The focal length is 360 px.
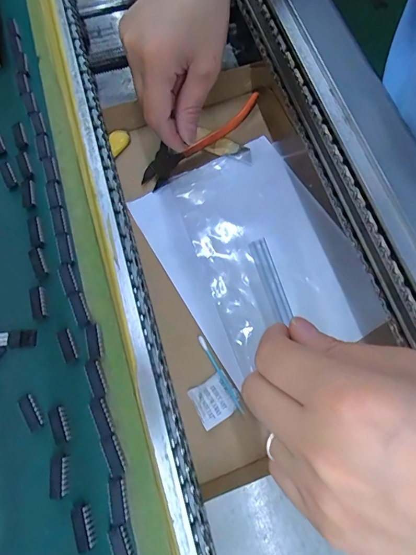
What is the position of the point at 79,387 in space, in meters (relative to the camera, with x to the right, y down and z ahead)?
(-0.068, 0.058, 0.190)

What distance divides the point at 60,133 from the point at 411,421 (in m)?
0.259

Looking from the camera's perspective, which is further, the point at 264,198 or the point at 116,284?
the point at 264,198

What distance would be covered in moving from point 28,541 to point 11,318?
0.114 meters

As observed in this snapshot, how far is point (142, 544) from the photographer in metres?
0.169

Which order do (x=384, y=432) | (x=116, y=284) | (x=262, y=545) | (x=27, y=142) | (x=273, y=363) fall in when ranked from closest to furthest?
(x=384, y=432) < (x=273, y=363) < (x=116, y=284) < (x=27, y=142) < (x=262, y=545)

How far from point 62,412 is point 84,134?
0.187 metres

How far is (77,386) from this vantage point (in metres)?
0.190

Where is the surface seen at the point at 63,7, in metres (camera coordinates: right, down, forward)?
(-0.123, -0.231, 0.305)

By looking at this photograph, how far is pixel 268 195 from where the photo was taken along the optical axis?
1.201 ft

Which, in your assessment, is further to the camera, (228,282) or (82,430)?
(228,282)

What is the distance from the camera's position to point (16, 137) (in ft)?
0.811

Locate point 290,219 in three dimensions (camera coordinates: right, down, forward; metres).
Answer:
(0.083, -0.058, 0.357)

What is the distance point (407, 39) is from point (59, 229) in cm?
27.9

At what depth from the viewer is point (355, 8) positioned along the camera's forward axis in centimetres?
40.1

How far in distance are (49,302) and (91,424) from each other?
73 mm

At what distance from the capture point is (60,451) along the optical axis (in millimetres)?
182

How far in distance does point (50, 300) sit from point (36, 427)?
69 millimetres

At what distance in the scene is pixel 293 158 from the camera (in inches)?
14.78

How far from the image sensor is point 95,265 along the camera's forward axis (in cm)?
21.6

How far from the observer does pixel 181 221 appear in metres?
0.352

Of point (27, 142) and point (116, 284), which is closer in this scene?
point (116, 284)

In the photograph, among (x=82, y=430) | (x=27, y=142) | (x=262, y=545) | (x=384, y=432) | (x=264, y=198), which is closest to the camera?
(x=384, y=432)
